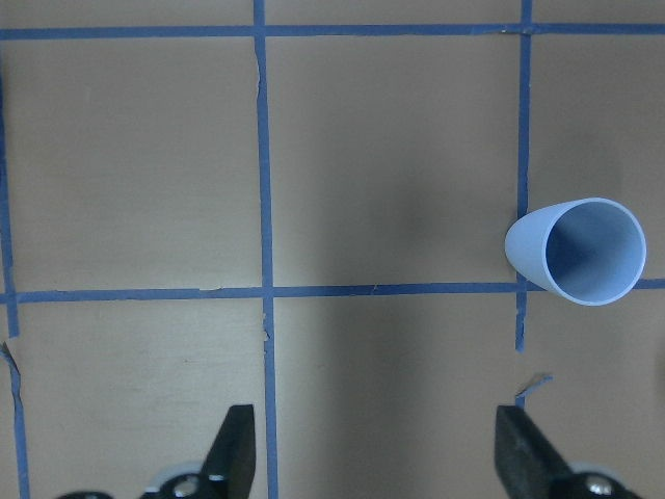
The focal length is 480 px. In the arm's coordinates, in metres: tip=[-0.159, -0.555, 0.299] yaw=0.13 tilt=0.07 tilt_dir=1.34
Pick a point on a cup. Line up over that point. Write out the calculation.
Cup: at (580, 248)
Where the gripper would land: (343, 296)
Gap right in the image ≈ 0.212 m
Gap up in the image ≈ 0.042 m
Image right, in the arm's axes = (cos(yaw), sin(yaw)) = (cos(0.13), sin(0.13)) = (0.992, 0.130)
Image up, in the arm's axes = (-sin(yaw), cos(yaw)) = (-0.130, 0.992)
Move = gap right × image right + gap up × image up = 0.212 × (0.992, 0.130) + 0.042 × (-0.130, 0.992) = (0.205, 0.069) m
Target = tip + move = (-0.159, -0.555) + (0.205, 0.069) = (0.046, -0.486) m
Distance to move = √(0.205² + 0.069²) = 0.216 m
Lined up before the move (within 0.02 m)? 0.216 ≥ 0.02, so no
